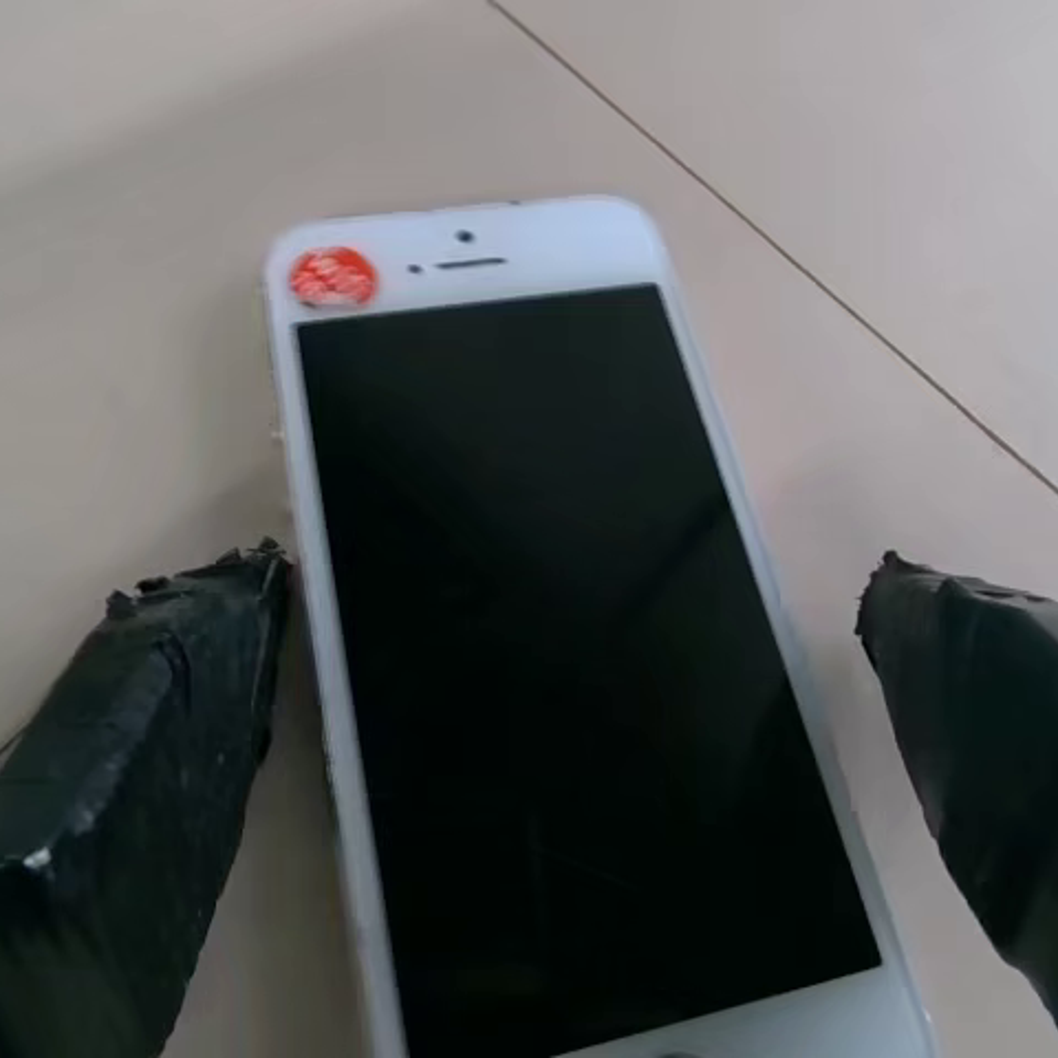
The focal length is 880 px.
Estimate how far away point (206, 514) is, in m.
0.111
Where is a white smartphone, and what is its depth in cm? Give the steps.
Position in the image: (543, 640)
Endpoints: (318, 681), (783, 617)
Span in pixels = sqrt((783 - 318)^2 + (681 - 617)^2) = 469 px
Real span ≈ 5.3 cm
Depth = focal length * real span / span in pixels = 880 * 5.3 / 469 = 9.9 cm
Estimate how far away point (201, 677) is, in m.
0.073
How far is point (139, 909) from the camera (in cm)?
6.2
